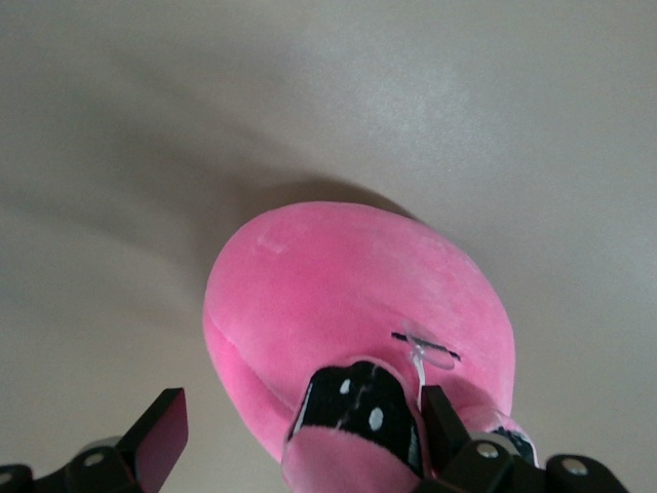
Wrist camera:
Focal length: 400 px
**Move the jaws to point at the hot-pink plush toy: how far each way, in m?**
right by 0.017, then up by 0.030

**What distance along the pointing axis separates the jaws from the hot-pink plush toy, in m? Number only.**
0.022

